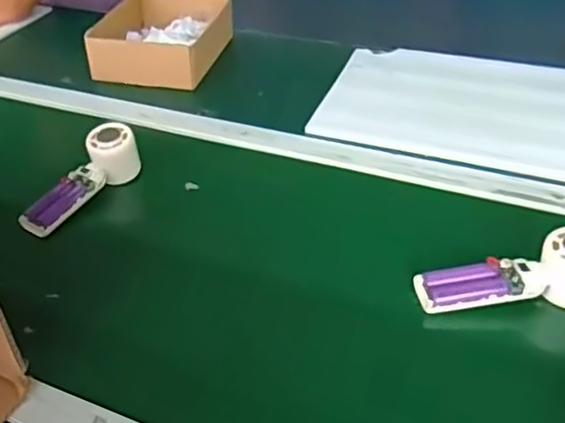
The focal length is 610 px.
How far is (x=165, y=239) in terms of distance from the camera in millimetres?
696

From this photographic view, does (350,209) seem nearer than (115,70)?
Yes

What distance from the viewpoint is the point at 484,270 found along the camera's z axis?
583 mm

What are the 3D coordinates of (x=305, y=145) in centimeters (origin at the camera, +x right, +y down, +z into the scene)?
(2.6, -8.3, 78.4)

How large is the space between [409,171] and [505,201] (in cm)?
10.9

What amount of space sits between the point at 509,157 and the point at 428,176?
0.11 meters

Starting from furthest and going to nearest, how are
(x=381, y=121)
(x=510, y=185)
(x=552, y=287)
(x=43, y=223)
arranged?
(x=381, y=121), (x=510, y=185), (x=43, y=223), (x=552, y=287)

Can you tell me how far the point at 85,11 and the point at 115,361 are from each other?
84.4 centimetres

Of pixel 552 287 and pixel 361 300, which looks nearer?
pixel 552 287

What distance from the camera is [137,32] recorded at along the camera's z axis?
3.334 feet

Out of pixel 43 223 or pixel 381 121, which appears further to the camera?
pixel 381 121

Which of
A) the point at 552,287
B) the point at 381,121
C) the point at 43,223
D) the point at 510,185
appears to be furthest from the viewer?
the point at 381,121

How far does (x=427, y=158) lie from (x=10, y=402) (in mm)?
546

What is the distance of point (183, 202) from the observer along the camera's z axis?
2.334 ft

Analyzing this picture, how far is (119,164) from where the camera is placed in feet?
2.34

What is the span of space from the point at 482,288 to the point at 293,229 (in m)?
0.21

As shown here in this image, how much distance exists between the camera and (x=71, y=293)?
0.60m

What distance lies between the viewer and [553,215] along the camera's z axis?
68.8 cm

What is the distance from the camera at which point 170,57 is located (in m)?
0.88

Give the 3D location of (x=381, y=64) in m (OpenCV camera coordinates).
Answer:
(0.145, -0.222, 0.950)

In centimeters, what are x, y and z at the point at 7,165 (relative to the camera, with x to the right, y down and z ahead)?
(-67.8, -11.4, 144.0)

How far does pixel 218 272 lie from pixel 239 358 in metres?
0.10

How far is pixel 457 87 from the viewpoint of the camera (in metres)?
0.91
